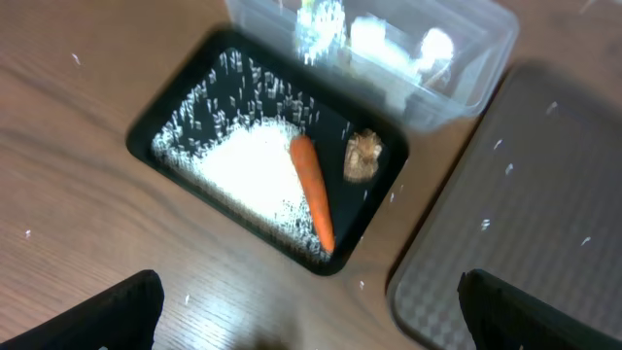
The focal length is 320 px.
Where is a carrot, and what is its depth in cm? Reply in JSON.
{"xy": [303, 155], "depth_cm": 36.0}
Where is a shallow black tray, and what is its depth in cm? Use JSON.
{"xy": [353, 210], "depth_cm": 37.7}
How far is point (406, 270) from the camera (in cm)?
37.0
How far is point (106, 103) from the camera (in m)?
0.379
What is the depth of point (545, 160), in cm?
41.1
